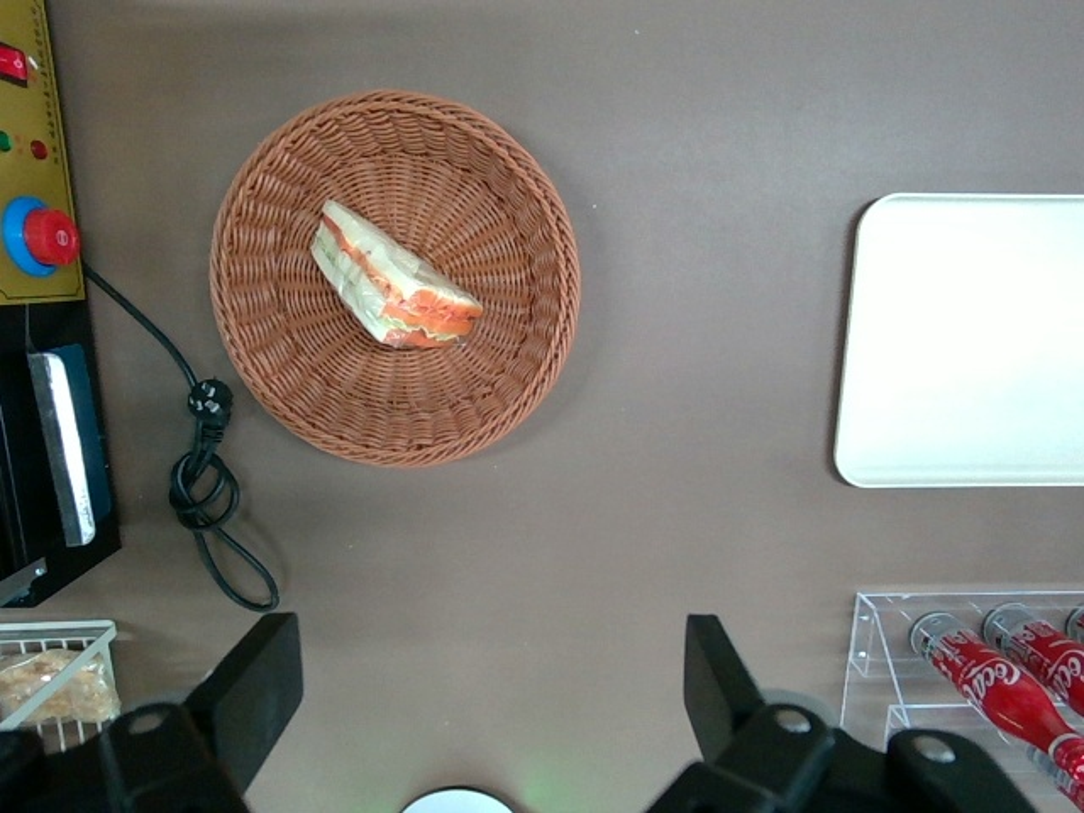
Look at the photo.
Query: In a largest-first ranking, would it be wrong to place the sandwich located at (395,280) behind the basket located at (476,187)?
Result: No
Query: If your backpack had only a little room left, which would be easier to squeeze in: the sandwich located at (395,280) or the basket located at (476,187)?
Result: The sandwich
